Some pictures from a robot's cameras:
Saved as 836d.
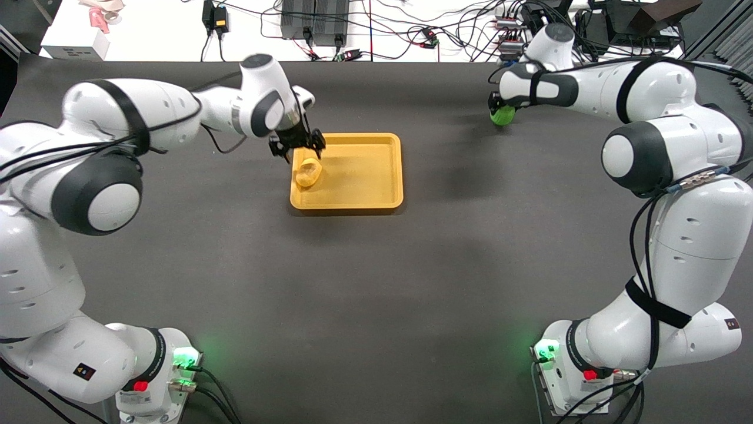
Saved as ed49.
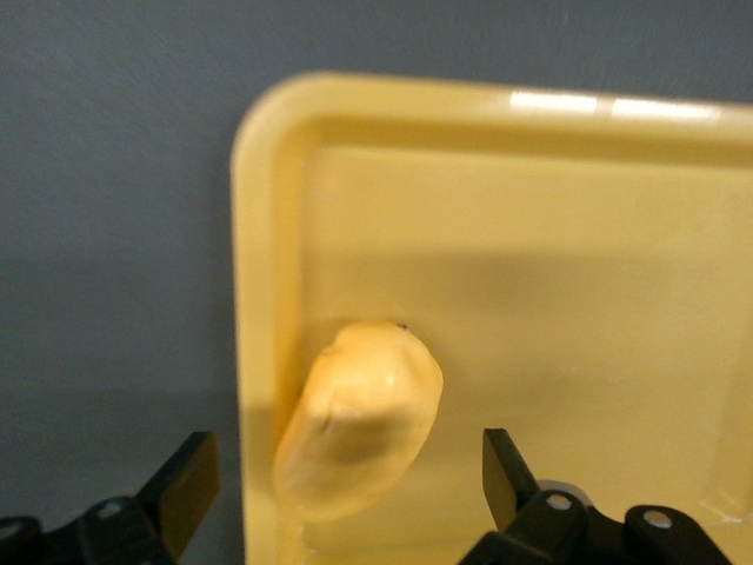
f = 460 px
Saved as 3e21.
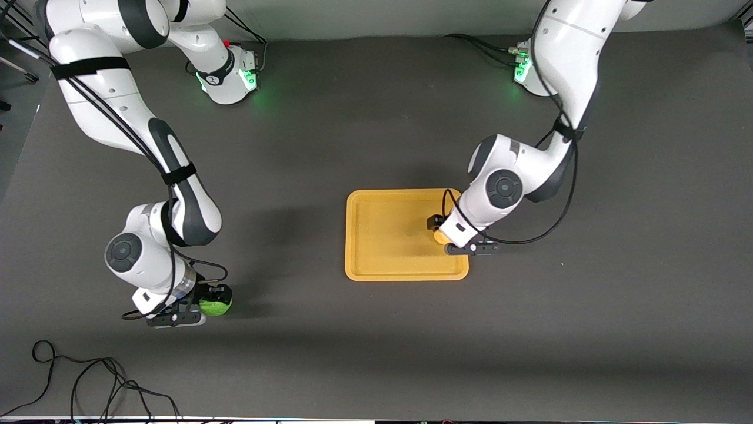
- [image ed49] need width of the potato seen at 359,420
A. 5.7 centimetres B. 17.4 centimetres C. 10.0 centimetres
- A. 5.7 centimetres
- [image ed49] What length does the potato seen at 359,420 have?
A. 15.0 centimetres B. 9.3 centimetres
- B. 9.3 centimetres
